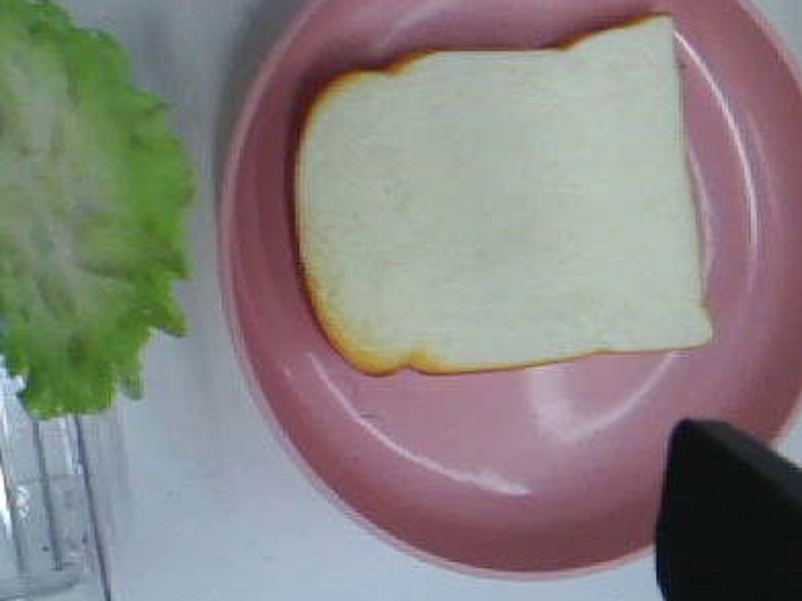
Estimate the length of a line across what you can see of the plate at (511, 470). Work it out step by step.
Actual span ≈ 20.3 cm
Edge pixels: (283, 437), (768, 29)
Apparent span = sqrt((768 - 283)^2 + (437 - 29)^2) = 634 px
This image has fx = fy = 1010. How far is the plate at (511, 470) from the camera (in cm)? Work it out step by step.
Distance from the camera = focal length * actual span / apparent span = 1010 * 20.3 / 634 = 32.3 cm
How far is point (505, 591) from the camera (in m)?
0.355
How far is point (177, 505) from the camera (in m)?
0.331
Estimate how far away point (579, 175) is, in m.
0.323
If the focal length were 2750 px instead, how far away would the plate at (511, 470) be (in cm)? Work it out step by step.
Distance from the camera = focal length * actual span / apparent span = 2750 * 20.3 / 634 = 88.1 cm
